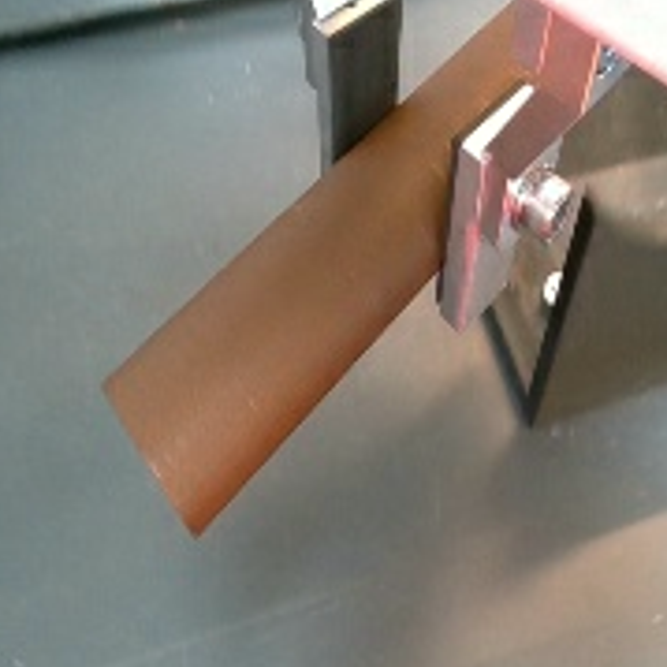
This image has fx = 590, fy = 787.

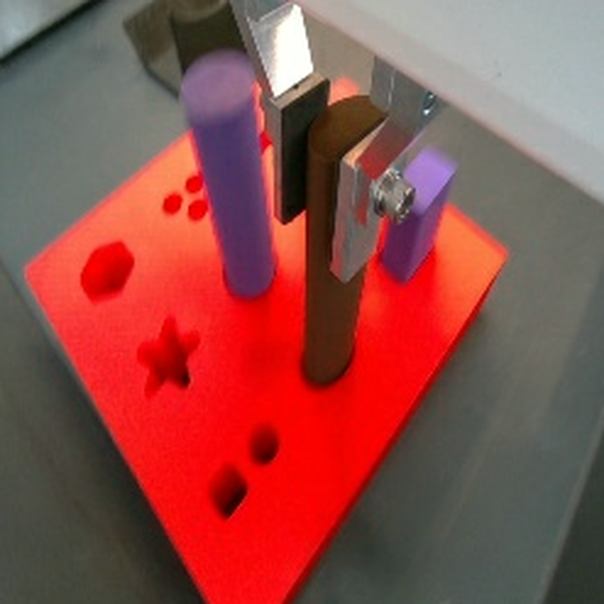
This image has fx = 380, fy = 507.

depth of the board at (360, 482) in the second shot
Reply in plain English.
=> Relative to the camera, the board at (360, 482) in the second shot sits at a depth of 7.6 inches.
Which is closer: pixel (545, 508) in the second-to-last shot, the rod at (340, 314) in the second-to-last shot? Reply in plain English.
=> Out of pixel (545, 508) in the second-to-last shot and the rod at (340, 314) in the second-to-last shot, closest to the camera is the rod at (340, 314) in the second-to-last shot.
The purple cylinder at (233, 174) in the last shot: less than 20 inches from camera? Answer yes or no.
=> Yes
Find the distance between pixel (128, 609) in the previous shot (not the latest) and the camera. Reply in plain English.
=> Pixel (128, 609) in the previous shot (not the latest) sits 6.9 inches from the camera.
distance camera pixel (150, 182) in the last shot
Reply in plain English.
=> Pixel (150, 182) in the last shot sits 11.1 inches from the camera.
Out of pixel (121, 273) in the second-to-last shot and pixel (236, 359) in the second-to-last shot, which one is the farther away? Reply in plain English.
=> Of pixel (121, 273) in the second-to-last shot and pixel (236, 359) in the second-to-last shot, the one sitting further away is pixel (121, 273) in the second-to-last shot.
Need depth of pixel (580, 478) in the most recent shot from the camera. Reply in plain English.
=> Pixel (580, 478) in the most recent shot sits 9.4 inches from the camera.
